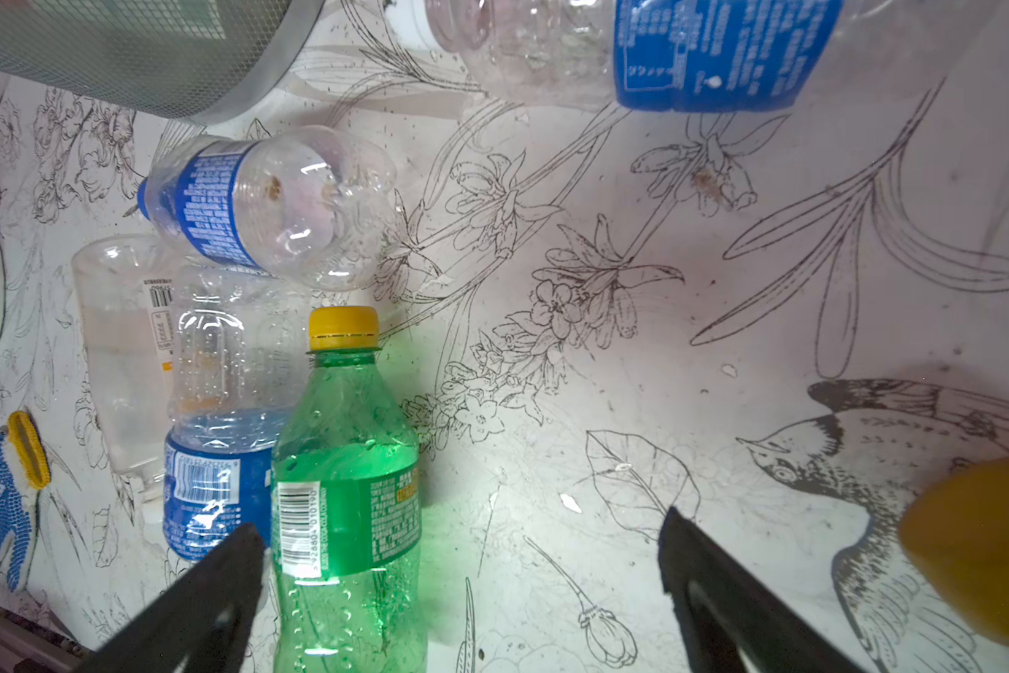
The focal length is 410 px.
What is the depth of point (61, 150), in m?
0.35
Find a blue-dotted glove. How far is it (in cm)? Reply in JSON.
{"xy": [3, 499], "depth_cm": 42.2}
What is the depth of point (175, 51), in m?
0.20
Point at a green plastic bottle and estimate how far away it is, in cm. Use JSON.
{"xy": [347, 520], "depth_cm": 15.6}
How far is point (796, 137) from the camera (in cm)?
13.2
